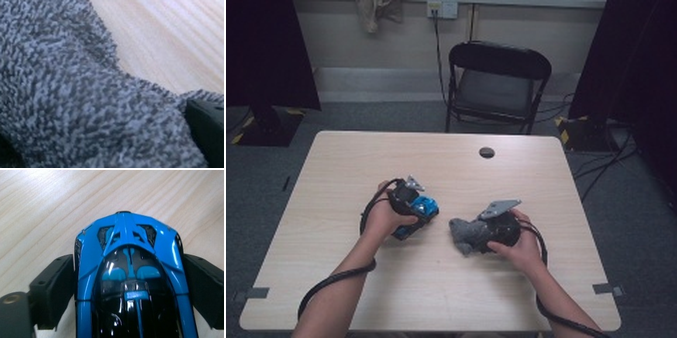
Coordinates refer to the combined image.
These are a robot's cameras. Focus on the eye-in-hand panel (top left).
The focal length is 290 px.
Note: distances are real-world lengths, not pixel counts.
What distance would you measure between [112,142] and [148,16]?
87mm

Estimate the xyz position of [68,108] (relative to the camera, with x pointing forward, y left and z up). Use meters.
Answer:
(0.077, 0.012, -0.007)

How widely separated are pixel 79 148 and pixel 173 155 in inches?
1.00

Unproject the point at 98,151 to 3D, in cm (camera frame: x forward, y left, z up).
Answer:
(7.7, 0.4, -1.8)

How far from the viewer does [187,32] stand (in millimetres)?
146

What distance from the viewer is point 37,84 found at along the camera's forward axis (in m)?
0.079

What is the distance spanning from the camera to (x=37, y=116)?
77 mm

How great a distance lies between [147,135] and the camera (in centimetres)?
8.0

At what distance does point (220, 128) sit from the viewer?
0.082 metres

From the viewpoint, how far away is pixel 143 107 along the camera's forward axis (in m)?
0.083

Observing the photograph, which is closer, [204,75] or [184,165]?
[184,165]

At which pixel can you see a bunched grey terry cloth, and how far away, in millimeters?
(22, 42), 86 millimeters

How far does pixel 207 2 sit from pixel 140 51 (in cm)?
4.9

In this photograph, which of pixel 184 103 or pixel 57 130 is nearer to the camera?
pixel 57 130

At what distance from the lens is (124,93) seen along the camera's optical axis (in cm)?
8.2

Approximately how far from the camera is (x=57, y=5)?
0.324ft

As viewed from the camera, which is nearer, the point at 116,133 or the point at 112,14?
the point at 116,133
